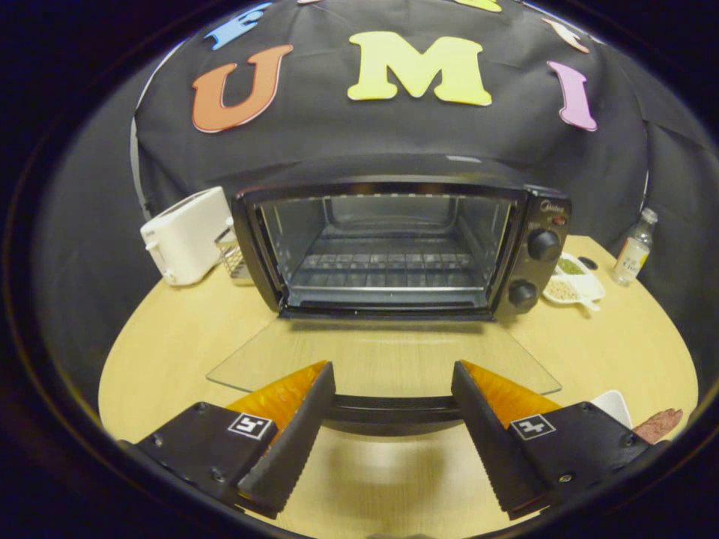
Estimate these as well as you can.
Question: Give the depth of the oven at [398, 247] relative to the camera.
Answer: The distance between the lens and the oven at [398, 247] is 0.393 meters.

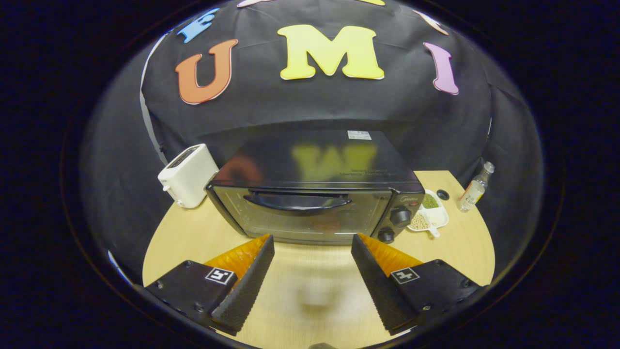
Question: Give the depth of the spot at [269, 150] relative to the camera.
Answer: The distance between the lens and the spot at [269, 150] is 0.279 meters.

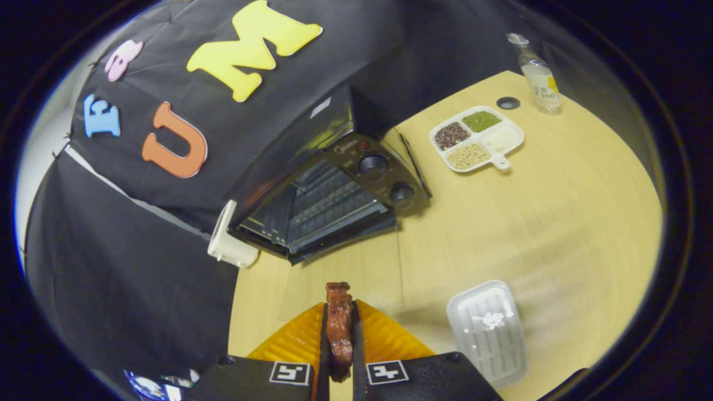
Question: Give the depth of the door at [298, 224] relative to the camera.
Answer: The distance between the lens and the door at [298, 224] is 0.474 meters.

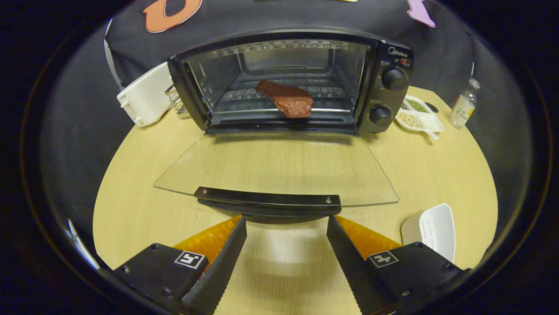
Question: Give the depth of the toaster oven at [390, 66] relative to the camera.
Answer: The distance between the lens and the toaster oven at [390, 66] is 0.138 meters.

